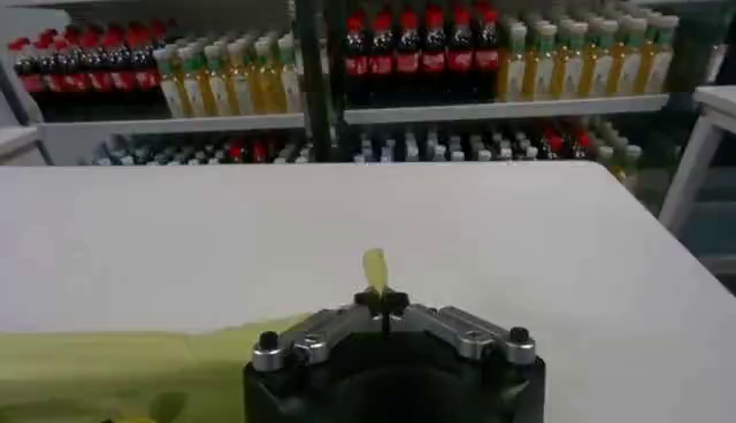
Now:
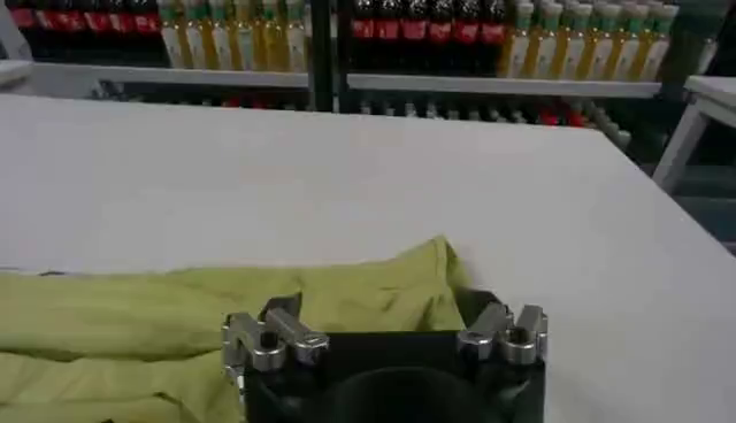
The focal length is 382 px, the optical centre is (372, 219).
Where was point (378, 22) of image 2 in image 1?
[371, 58]
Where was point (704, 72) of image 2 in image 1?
[714, 80]
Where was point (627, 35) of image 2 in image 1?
[627, 49]
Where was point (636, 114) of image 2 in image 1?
[646, 123]
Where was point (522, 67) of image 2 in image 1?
[521, 89]
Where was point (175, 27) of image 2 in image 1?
[173, 79]
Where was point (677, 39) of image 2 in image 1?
[680, 49]
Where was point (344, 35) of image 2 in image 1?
[338, 73]
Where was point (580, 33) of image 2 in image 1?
[577, 52]
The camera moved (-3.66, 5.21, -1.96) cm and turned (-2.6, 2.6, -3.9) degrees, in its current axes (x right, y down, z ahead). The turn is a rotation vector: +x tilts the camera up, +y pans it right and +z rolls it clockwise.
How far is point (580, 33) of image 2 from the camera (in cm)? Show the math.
In image 1: (577, 52)
Lens distortion: small
With the camera's turn undone = (577, 52) rotated by (2.6, -2.6, 3.9) degrees = (570, 49)
Parallax in y = 49 - 33 = 16 px
Pixels from centre = 49 - 219 = -170 px
Depth = (focal length * move down - pixels from centre * move ahead) / parallax = (382 * 5.21 - (-170) * (-1.96)) / 16 = (1990.22 - 333.2) / 16 = 1657.02 / 16 = 103.6 cm
